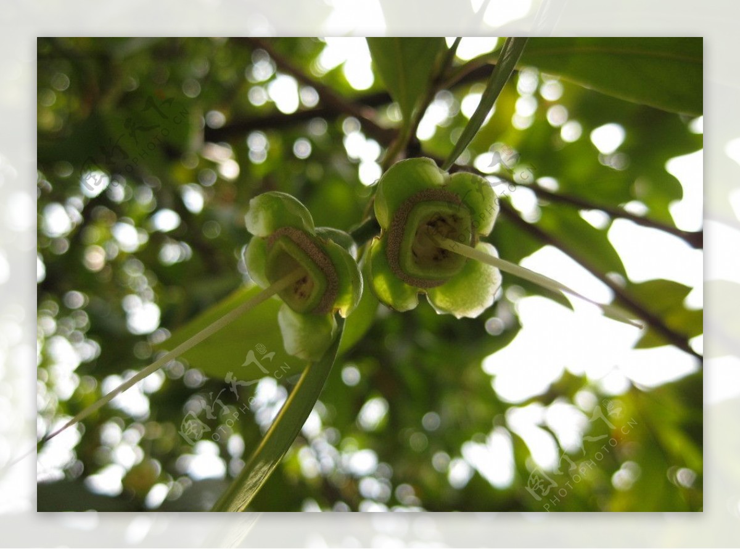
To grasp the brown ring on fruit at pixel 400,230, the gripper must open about 0.016 m.
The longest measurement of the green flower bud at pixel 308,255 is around 0.032 m.
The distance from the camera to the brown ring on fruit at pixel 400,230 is 0.192 m.
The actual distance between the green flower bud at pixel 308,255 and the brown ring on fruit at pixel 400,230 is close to 0.019 m.
